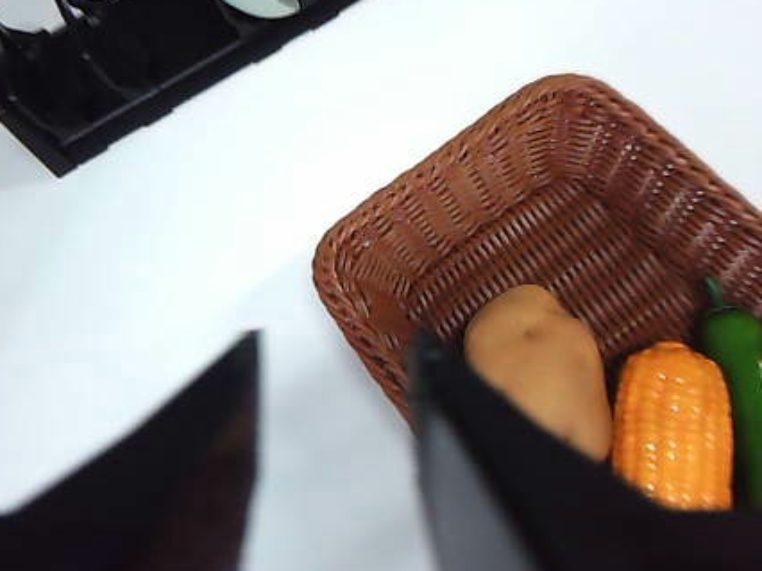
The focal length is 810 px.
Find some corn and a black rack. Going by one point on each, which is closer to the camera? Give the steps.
Corn: pixel (673, 407), depth ~ 36.3 cm
Black rack: pixel (129, 56), depth ~ 59.4 cm
Comparison: 36.3 < 59.4
Closer: corn
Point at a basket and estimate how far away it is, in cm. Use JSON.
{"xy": [562, 192], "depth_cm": 48.7}
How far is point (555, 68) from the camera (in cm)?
53.8
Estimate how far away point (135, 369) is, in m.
0.505
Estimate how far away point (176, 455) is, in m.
0.089
